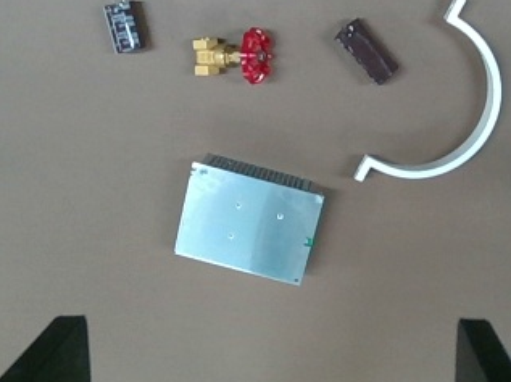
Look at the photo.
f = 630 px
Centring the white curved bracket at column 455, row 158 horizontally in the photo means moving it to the left.
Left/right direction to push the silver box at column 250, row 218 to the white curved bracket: right.
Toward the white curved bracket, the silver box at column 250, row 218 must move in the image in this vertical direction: up.
